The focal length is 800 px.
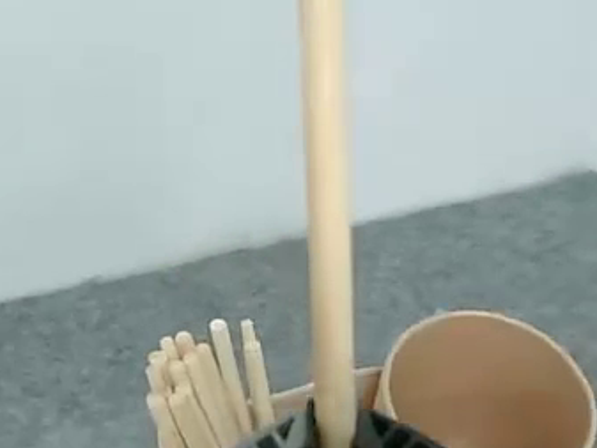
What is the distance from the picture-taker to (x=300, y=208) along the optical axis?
599mm

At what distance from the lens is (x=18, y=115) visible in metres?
0.453

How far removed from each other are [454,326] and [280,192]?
11.92 inches

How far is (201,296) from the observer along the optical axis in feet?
1.780

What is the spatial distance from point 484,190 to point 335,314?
609mm

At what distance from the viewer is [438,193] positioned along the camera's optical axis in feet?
2.203

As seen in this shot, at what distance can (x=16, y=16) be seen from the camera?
421 mm

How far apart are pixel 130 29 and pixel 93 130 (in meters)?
0.063

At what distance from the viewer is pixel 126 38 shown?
45.5 cm

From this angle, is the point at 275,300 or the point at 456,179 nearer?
the point at 275,300

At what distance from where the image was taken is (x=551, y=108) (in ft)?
2.211

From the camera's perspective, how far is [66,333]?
49.8 centimetres

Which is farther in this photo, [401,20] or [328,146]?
[401,20]

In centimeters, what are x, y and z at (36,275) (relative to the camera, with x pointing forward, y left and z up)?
(52.2, 16.2, -3.3)

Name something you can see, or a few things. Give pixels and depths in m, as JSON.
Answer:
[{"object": "chopstick", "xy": [325, 139], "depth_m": 0.108}]

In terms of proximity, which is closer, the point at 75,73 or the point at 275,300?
the point at 75,73

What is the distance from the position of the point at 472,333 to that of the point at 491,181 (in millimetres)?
421

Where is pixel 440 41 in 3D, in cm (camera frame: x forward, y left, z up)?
(56.7, -10.0, 12.8)
